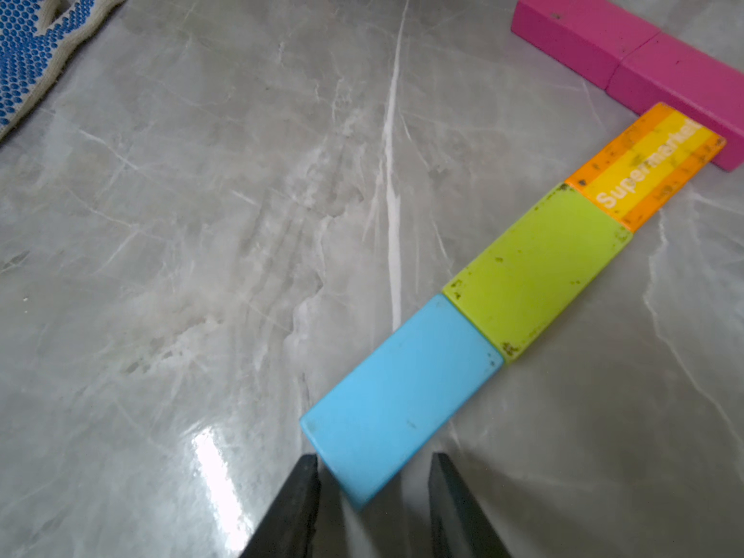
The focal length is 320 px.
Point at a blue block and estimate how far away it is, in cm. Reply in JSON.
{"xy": [381, 413], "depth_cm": 9.4}
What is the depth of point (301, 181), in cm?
14.6
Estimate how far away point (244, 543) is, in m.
0.096
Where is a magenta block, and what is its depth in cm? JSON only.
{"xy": [586, 32], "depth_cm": 14.8}
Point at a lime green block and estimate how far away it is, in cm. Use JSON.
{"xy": [522, 281], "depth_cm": 10.4}
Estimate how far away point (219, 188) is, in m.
0.148
